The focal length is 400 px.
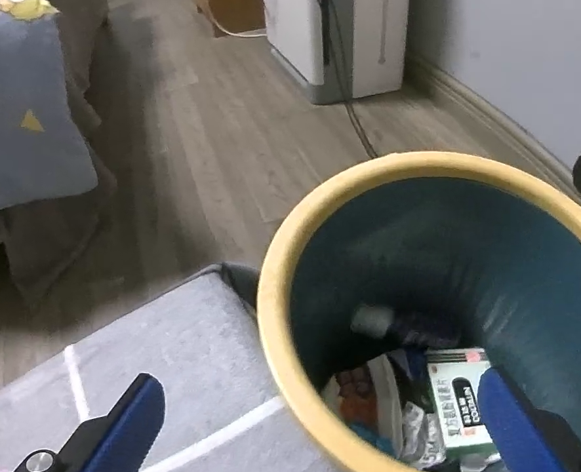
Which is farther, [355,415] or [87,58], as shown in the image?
[87,58]

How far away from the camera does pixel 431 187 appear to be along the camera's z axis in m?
0.312

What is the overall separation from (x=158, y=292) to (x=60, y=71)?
13.49 inches

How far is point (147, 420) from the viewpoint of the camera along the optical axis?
0.325ft

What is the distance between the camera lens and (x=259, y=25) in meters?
1.319

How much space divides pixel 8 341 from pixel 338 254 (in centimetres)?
56.9

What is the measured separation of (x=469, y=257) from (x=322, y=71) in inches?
24.83

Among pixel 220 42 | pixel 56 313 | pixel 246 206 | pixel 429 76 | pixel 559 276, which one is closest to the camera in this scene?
pixel 559 276

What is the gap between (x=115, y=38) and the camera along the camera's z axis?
1.547 metres

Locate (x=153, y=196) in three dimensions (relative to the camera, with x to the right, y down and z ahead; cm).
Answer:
(-25.7, -7.5, 72.5)

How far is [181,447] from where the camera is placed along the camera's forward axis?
0.203m

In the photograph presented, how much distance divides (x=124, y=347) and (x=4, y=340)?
469 mm

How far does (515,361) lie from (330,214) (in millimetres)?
257

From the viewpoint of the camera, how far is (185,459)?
0.649 feet

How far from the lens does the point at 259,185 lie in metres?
0.719

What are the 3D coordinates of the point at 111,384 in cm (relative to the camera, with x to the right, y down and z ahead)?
(-11.9, 9.4, 23.2)

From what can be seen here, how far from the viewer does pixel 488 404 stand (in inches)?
3.88

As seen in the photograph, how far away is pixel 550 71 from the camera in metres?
0.550

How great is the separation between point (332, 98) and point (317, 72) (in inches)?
3.03

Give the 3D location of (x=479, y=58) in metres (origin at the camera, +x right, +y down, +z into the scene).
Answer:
(0.377, -0.374, 0.709)

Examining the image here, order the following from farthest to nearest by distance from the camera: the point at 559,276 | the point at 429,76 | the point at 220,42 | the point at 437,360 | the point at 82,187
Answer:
the point at 220,42 > the point at 429,76 > the point at 82,187 > the point at 437,360 > the point at 559,276

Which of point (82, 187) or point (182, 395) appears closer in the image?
point (182, 395)

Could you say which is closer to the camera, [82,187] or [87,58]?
[82,187]
